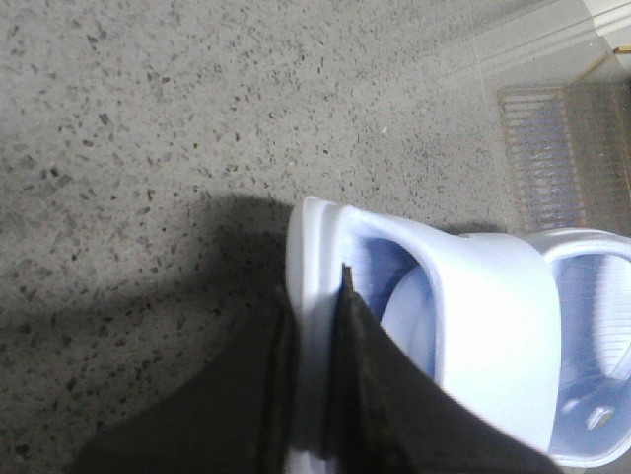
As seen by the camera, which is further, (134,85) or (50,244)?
(134,85)

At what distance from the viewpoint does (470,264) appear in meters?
0.169

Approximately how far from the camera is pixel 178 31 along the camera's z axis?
0.519 feet

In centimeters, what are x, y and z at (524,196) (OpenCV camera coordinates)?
(17.3, -1.6, 40.6)

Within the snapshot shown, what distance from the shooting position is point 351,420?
83mm

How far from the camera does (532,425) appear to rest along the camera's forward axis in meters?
0.181

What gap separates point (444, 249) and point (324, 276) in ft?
0.189

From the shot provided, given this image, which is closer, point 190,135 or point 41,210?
point 41,210

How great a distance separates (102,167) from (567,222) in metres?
0.485

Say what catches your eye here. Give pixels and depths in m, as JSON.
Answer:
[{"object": "floor grate", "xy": [562, 148], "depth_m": 0.545}]

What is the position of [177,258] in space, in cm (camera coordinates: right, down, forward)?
(-4.1, 1.3, 14.2)

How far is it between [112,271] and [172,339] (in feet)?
0.084

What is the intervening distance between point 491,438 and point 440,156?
0.245 m

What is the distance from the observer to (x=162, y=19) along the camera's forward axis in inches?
6.07

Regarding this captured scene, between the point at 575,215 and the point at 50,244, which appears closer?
the point at 50,244

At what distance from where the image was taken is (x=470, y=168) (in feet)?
1.077

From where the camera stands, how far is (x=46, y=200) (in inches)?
4.63

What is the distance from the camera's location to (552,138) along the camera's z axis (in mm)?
518
